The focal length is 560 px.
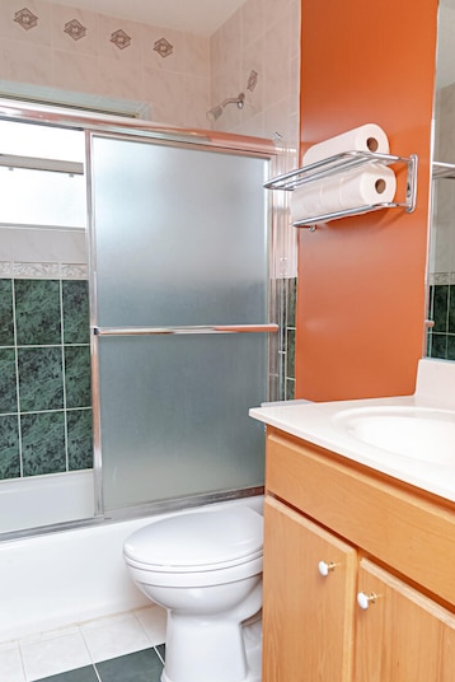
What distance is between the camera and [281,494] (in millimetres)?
1285

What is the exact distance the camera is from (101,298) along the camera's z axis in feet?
6.25

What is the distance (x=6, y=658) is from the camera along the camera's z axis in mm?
1750

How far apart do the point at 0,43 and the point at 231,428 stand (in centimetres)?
187

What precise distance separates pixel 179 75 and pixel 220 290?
51.3 inches

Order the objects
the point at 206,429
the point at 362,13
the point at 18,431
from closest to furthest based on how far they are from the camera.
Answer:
the point at 362,13 → the point at 206,429 → the point at 18,431

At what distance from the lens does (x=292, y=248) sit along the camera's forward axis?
2.14m

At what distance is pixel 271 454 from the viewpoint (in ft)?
4.37

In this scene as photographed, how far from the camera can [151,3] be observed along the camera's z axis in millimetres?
2515

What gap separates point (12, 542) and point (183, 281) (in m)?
1.05

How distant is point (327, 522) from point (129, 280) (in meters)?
1.15

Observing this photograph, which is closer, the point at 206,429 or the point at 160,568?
the point at 160,568

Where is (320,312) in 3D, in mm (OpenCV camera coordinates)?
(336, -98, 1994)

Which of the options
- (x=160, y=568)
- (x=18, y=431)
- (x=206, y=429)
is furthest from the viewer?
(x=18, y=431)

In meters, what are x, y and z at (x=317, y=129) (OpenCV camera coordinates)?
(0.32, -0.74, 1.99)

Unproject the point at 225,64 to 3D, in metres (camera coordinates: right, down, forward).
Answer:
(0.00, -1.28, 2.68)

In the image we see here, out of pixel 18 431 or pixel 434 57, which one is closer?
pixel 434 57

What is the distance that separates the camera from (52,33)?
2534 millimetres

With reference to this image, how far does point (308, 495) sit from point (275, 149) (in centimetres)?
147

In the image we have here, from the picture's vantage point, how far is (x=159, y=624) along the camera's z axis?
1926 mm

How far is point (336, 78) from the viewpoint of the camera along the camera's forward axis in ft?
6.17

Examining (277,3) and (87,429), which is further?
(87,429)

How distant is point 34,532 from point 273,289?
1238mm
